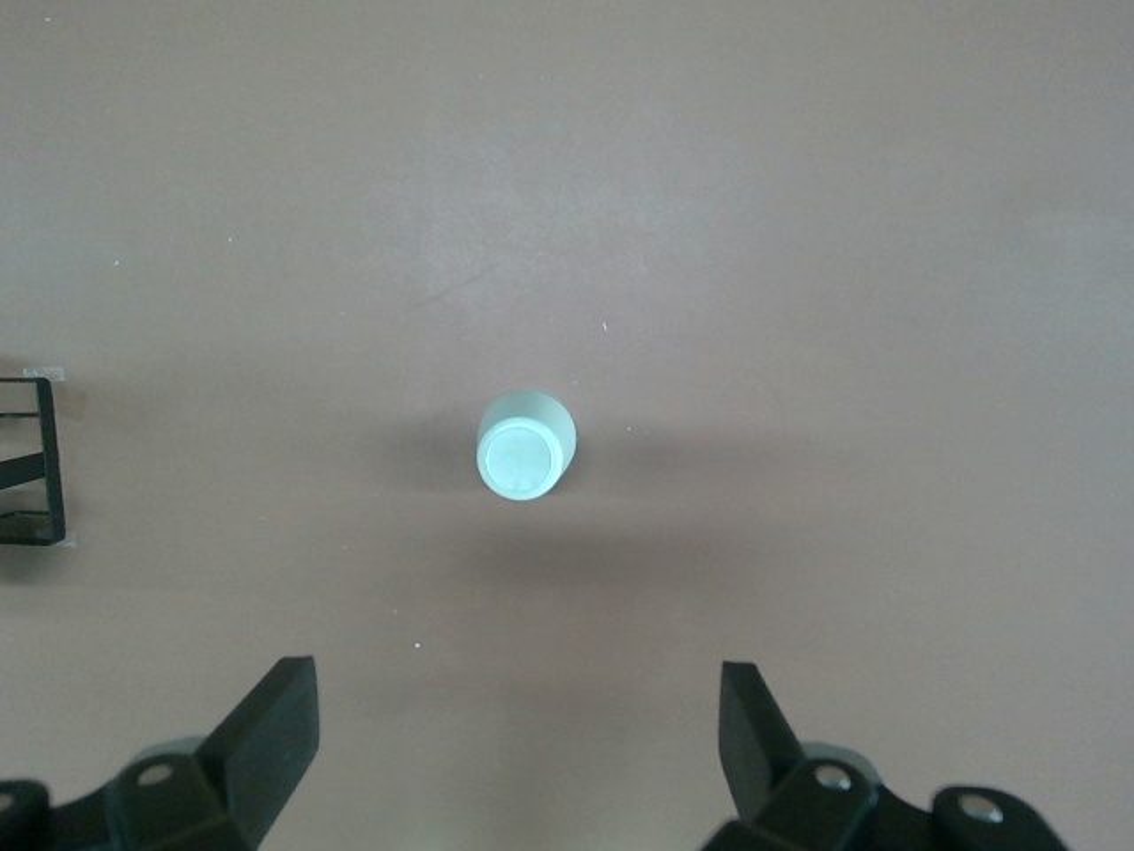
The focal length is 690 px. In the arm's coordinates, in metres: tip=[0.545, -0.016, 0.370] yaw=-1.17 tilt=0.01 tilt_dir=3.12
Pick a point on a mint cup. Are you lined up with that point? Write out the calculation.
Mint cup: at (523, 447)
Spot straight below the gripper: (553, 462)
Error right in the picture ≈ -0.019 m
Error up in the picture ≈ 0.010 m
Picture right, in the arm's axes = (cos(yaw), sin(yaw)) = (cos(-1.17), sin(-1.17)) = (0.390, -0.921)
Picture up, in the arm's axes = (-sin(yaw), cos(yaw)) = (0.921, 0.390)
Move = error right × picture right + error up × picture up = -0.019 × (0.390, -0.921) + 0.010 × (0.921, 0.390) = (0.002, 0.021) m
Goal = tip + move = (0.545, -0.016) + (0.002, 0.021) = (0.547, 0.005) m
Distance to move = √(0.002² + 0.021²) = 0.021 m
Lined up (within 0.02 m)? 0.021 ≥ 0.02, so no
